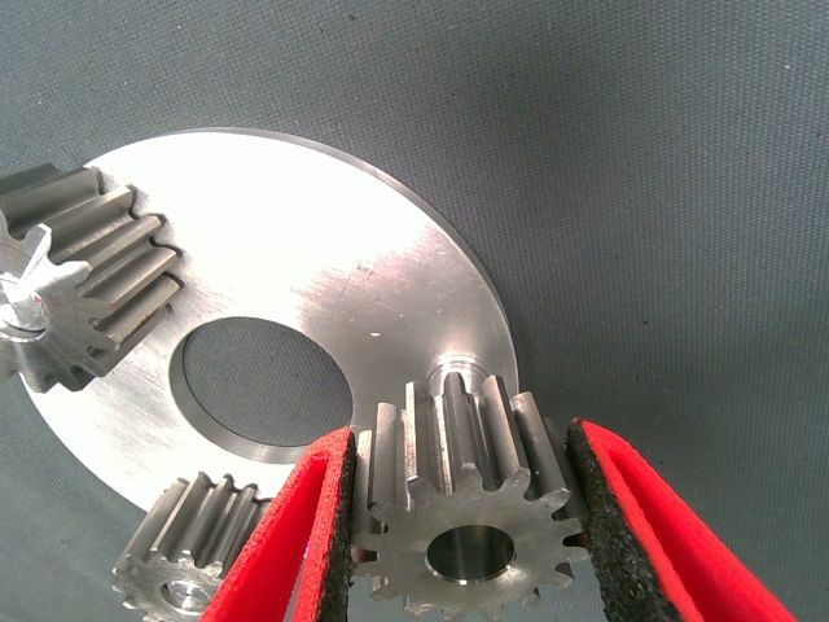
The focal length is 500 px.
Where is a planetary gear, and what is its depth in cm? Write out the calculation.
Pixel: (461, 489)
Endpoints: (353, 534), (557, 466)
Size in the image = sqrt((557 - 353)^2 + (534 - 466)^2) = 215 px
True size: about 3.5 cm
Depth = focal length * true size / size in the image = 500 * 3.5 / 215 = 8.1 cm
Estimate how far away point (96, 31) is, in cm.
10.1
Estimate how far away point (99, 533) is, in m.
0.183
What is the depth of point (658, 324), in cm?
12.4
